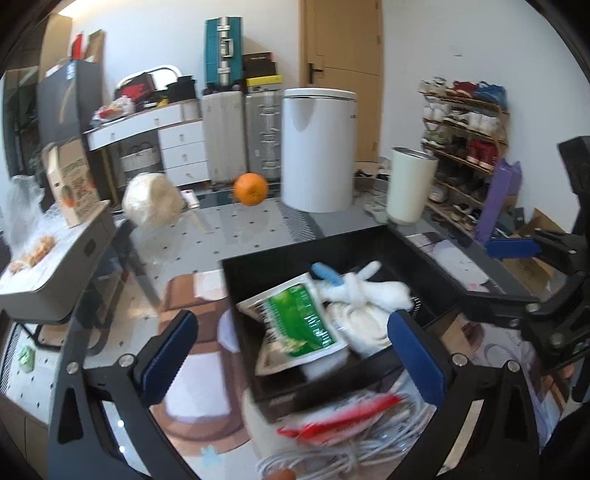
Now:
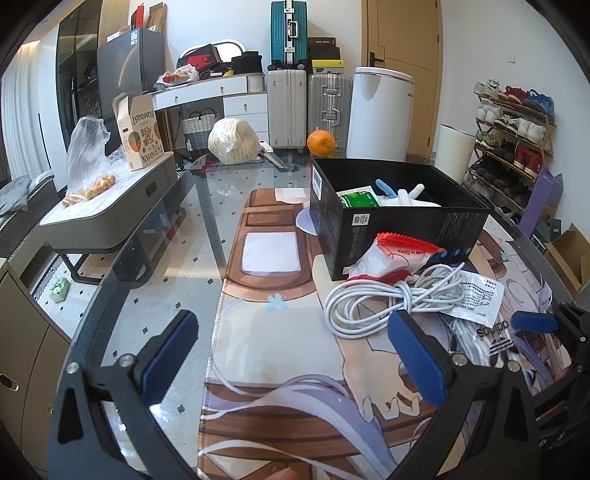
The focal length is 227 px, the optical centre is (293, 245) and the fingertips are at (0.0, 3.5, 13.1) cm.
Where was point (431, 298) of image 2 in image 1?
[386, 449]
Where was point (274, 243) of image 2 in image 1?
[197, 372]
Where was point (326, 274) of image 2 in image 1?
[258, 416]
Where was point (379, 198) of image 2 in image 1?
[318, 288]
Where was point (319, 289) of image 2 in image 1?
[253, 437]
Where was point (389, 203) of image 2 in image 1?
[332, 298]
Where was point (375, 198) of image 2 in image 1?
[312, 293]
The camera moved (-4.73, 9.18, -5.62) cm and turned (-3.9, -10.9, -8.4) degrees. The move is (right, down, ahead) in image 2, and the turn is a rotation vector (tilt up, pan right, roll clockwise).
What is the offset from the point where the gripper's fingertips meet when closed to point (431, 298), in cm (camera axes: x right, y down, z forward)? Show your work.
In image 1: (386, 449)
Lens distortion: too large to triangulate
Depth by eye ≈ 14.5 cm
Right of the camera ≈ 10.4 cm
Down from the camera ≈ 4.0 cm
From the fingertips = (right, down, depth) − fingertips = (10.4, 4.0, 14.5) − (0.0, 3.5, 13.1) = (10.4, 0.5, 1.4) cm
Between the fingers? no
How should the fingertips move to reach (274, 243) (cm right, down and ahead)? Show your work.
In image 1: (197, 372)
Lens distortion: too large to triangulate
Depth by eye ≈ 24.3 cm
Right of the camera = (x − centre x) × depth / focal length = (274 − 293) × 24.3 / 227 = -2.0 cm
Down from the camera = (y − centre y) × depth / focal length = (243 − 245) × 24.3 / 227 = -0.2 cm
From the fingertips = (right, down, depth) − fingertips = (-2.0, -0.2, 24.3) − (0.0, 3.5, 13.1) = (-2.0, -3.7, 11.2) cm
Between the fingers? no
